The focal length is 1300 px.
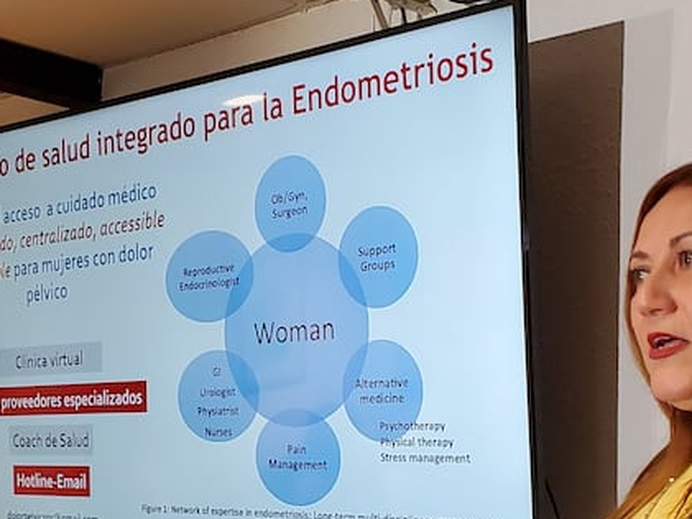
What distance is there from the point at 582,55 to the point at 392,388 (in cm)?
69

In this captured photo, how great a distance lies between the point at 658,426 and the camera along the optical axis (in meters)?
2.14

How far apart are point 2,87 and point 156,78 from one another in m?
0.36

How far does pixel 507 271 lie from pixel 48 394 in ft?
4.07

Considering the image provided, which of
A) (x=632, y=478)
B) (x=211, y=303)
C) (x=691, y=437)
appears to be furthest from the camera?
(x=211, y=303)

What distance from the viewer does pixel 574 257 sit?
2315mm

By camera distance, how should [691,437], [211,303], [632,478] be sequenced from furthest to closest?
1. [211,303]
2. [632,478]
3. [691,437]

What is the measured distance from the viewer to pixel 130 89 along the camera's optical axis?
10.5 ft

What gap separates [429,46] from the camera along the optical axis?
88.3 inches

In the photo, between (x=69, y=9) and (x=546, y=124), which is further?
(x=69, y=9)

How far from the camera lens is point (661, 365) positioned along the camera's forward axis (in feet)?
4.65

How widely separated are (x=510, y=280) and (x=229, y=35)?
116 cm

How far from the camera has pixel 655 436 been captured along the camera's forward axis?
2139 mm

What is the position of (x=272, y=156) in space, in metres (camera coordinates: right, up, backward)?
(-0.14, 0.19, -2.50)

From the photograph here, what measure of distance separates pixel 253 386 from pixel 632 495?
1095mm

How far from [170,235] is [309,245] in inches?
15.2

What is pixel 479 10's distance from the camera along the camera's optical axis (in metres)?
2.17

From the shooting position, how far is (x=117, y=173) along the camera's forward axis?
279 centimetres

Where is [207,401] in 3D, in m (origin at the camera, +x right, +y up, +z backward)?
(-0.27, -0.28, -2.57)

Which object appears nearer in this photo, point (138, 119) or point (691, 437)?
point (691, 437)

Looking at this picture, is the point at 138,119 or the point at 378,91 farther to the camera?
the point at 138,119

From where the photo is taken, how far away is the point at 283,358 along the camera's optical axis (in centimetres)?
244

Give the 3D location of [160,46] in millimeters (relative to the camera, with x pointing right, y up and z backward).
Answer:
(-440, 502, -3118)
